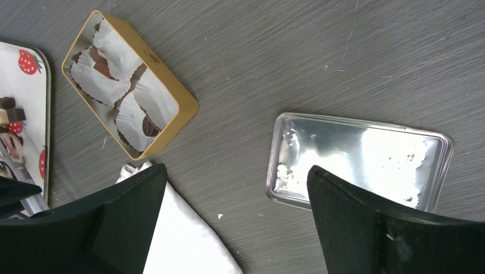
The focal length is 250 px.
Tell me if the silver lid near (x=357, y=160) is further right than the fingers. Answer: Yes.
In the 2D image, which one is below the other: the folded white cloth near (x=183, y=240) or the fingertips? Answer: The folded white cloth near (x=183, y=240) appears below the fingertips in the 2D image.
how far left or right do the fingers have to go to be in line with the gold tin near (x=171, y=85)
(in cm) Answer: The left-right offset of the gold tin near (x=171, y=85) with respect to the end effector is 8.7 cm left.
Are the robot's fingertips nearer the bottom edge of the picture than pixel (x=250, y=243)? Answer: No.
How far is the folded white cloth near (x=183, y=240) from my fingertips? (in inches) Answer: Right now, the folded white cloth near (x=183, y=240) is 11.1 in from the gripper tips.
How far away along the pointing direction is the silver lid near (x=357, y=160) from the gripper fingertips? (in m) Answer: The gripper's remaining advance to be level with the silver lid near (x=357, y=160) is 0.092 m.
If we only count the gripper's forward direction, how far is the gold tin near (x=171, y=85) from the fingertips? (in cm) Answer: Only counting the approach direction, the gold tin near (x=171, y=85) is forward of the fingertip plane by 18.6 cm.
